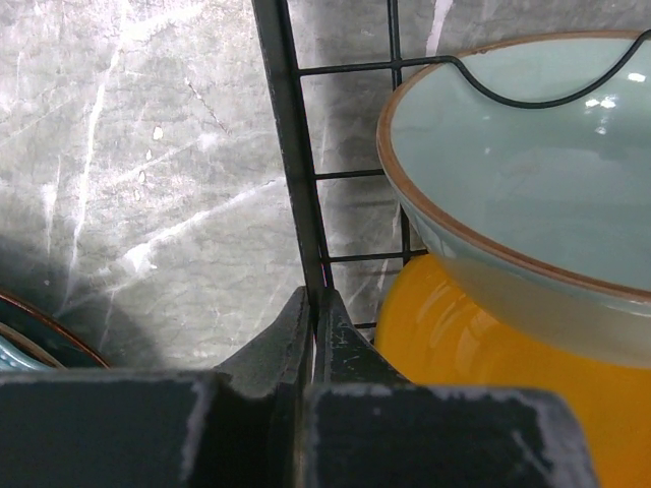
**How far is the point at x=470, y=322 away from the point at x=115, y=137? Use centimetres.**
15.3 cm

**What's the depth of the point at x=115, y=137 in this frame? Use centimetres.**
17.5 cm

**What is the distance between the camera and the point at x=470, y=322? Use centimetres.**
15.6 cm

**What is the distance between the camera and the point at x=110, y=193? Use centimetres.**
18.6 cm

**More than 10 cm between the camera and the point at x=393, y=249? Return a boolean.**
true

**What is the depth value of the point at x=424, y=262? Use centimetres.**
16.5 cm

